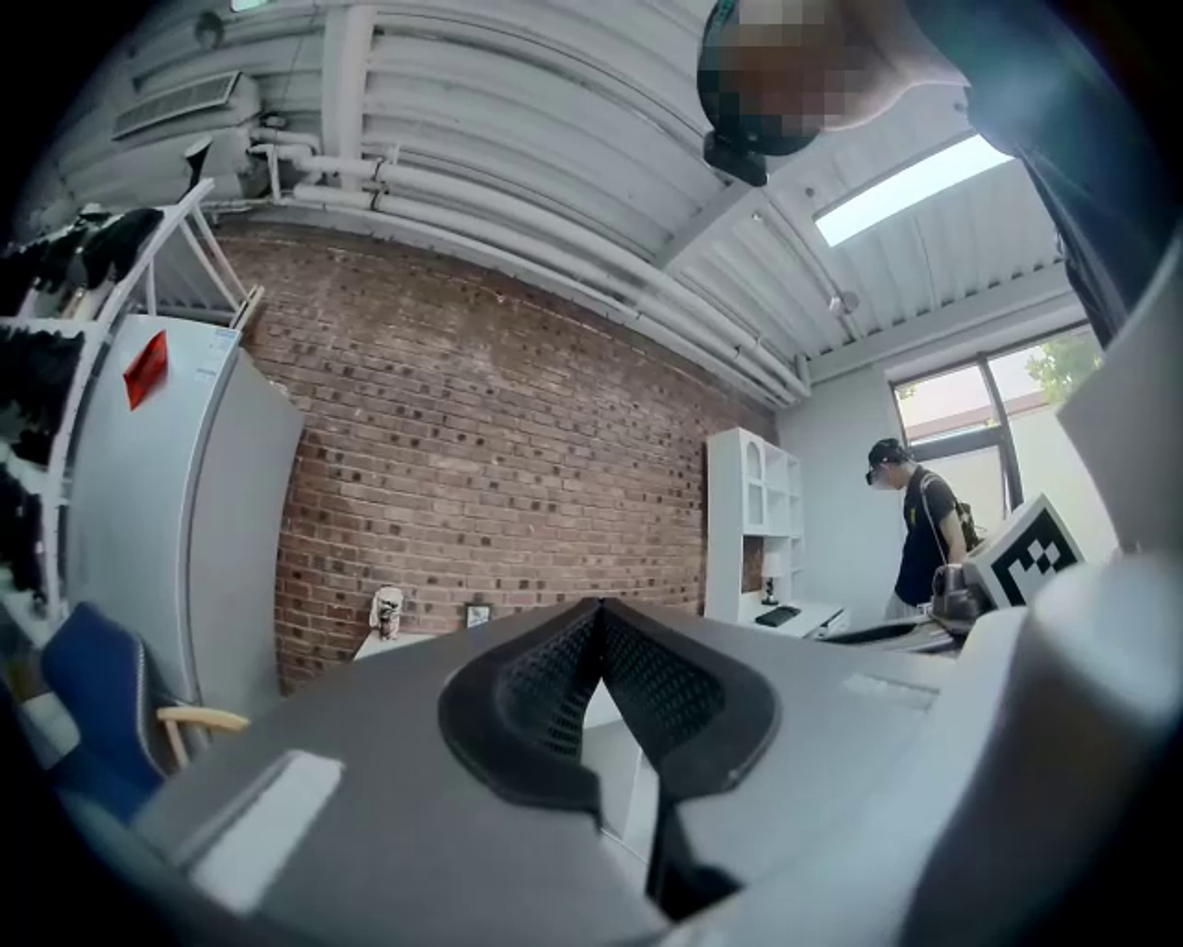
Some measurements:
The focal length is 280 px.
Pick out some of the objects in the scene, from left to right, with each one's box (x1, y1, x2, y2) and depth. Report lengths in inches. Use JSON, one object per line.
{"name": "white desk", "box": [353, 631, 436, 660], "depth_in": 26.9}
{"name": "white figurine", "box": [370, 586, 403, 640], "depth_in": 29.4}
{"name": "small picture frame", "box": [464, 603, 492, 629], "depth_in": 38.1}
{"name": "white shelf cabinet", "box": [704, 429, 804, 621], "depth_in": 62.7}
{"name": "white desk", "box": [736, 592, 848, 638], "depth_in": 53.2}

